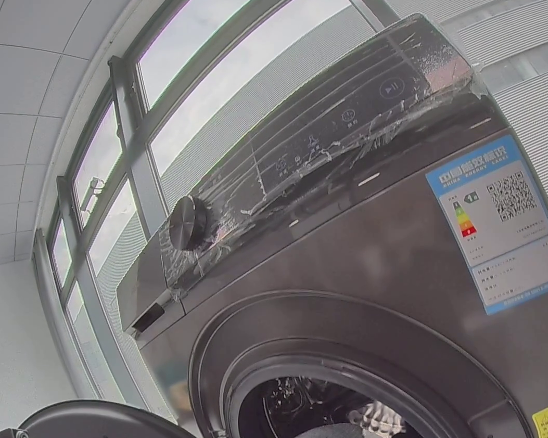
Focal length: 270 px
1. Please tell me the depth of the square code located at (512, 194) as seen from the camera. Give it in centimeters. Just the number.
13.4
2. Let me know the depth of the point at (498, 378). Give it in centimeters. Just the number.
12.8
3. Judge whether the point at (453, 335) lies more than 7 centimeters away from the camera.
Yes
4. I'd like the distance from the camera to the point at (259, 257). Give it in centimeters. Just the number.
25.5
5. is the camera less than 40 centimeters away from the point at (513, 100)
No
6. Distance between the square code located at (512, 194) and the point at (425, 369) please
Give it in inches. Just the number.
5.9
